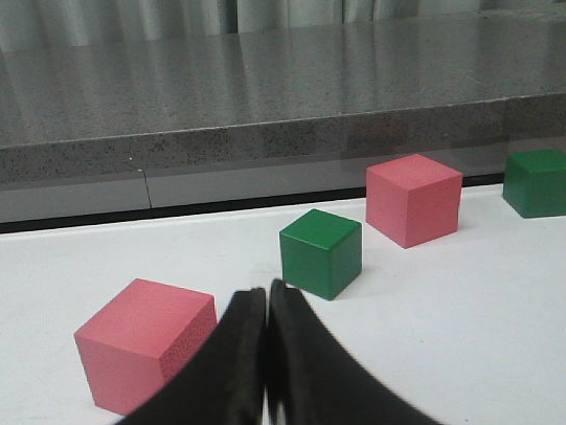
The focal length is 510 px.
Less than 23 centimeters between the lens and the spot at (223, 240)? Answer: no
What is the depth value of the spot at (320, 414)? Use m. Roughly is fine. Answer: 0.07
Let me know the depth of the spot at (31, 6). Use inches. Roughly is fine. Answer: 40
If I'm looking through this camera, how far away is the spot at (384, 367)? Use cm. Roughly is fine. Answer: 35
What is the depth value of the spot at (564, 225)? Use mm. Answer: 485
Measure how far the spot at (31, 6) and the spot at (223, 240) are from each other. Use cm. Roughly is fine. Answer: 81
